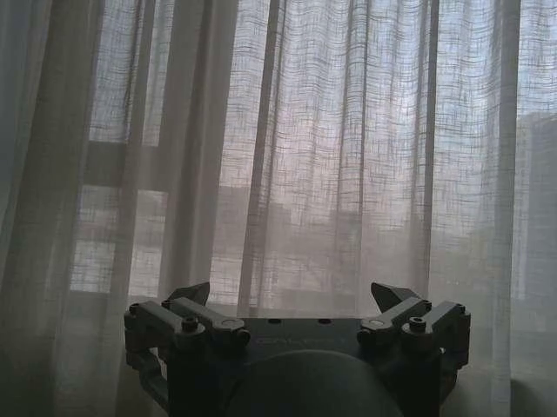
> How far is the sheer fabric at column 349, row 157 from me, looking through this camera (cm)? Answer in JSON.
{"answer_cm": 78.5}
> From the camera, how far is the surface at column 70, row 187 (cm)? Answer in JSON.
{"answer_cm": 81.1}
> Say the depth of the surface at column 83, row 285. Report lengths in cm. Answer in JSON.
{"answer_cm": 78.6}
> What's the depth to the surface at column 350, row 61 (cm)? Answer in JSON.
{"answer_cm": 82.0}
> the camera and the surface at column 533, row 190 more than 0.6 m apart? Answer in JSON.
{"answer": true}
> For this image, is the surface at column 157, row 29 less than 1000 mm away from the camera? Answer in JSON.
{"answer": true}
